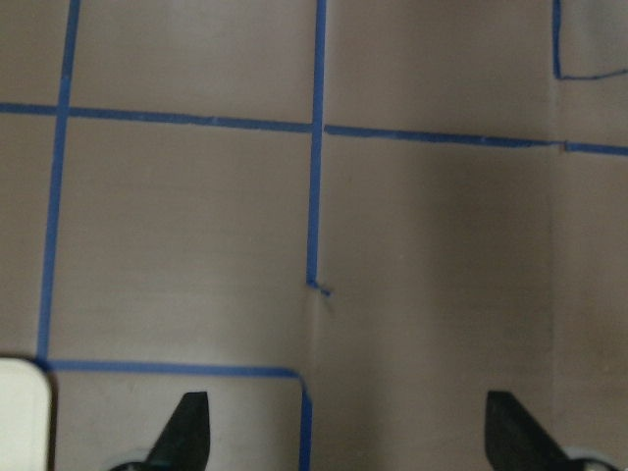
Operator: what depth is the spot at (x=133, y=186) at
Answer in millimetres. Roughly is fine.
Robot: 428 mm
Operator: Need depth of the spot at (x=65, y=126) from the camera. Answer in millimetres. Roughly is fine.
Robot: 429 mm
Operator: How far is the spot at (x=578, y=377) located from the spot at (x=133, y=186) in millimetres? Roughly is fine.
Robot: 467 mm
Operator: Tell which is farther away: the spot at (x=195, y=451) or the spot at (x=578, y=377).
Robot: the spot at (x=578, y=377)
Operator: Find the depth of the spot at (x=137, y=21). Answer in millimetres. Roughly is fine.
Robot: 443 mm
Operator: How far away from the viewer does the spot at (x=16, y=307) sit in millimetres? Roughly is fine.
Robot: 411 mm
Operator: Quick one: depth of the spot at (x=553, y=378) in millimetres? Roughly is fine.
Robot: 443 mm
